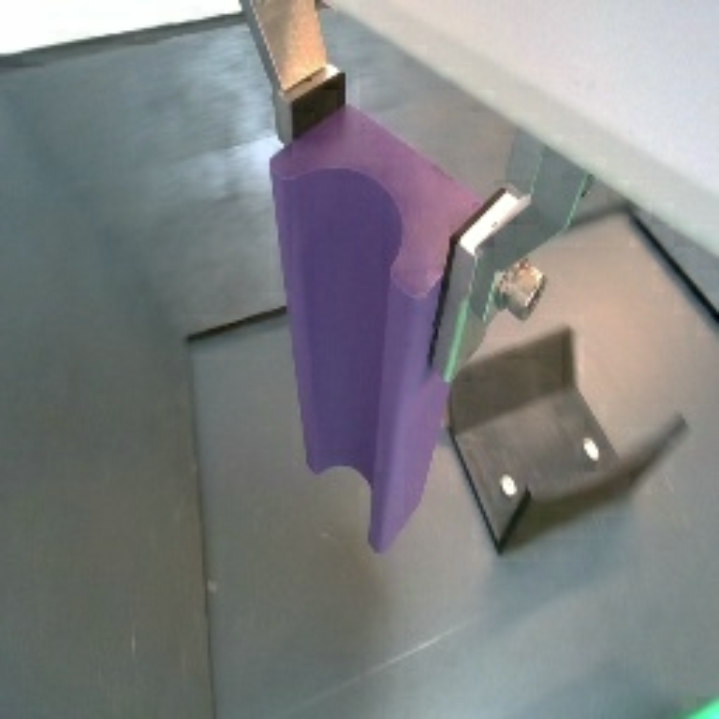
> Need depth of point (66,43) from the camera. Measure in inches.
15.6 inches
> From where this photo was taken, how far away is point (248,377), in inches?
15.6 inches
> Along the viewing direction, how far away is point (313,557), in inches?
12.6 inches
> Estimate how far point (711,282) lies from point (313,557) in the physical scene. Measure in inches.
17.0 inches
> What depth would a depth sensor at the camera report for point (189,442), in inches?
13.9 inches
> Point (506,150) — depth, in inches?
18.2 inches
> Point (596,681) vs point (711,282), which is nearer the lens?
point (596,681)
